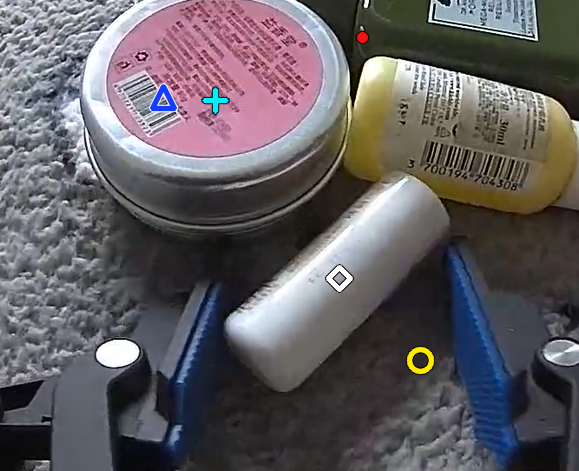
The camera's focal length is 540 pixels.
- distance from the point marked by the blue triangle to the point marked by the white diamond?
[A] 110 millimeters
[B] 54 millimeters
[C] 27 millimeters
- [B] 54 millimeters
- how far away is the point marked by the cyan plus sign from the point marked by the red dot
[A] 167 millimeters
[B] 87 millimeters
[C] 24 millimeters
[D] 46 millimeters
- [D] 46 millimeters
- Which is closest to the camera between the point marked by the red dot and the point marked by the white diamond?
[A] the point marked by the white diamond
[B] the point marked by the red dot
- [A] the point marked by the white diamond
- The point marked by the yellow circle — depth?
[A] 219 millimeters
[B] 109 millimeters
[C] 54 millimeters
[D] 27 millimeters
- [B] 109 millimeters
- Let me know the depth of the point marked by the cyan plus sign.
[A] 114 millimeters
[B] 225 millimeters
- [A] 114 millimeters
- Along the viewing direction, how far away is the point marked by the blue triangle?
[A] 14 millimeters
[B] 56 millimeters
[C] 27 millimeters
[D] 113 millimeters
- [D] 113 millimeters
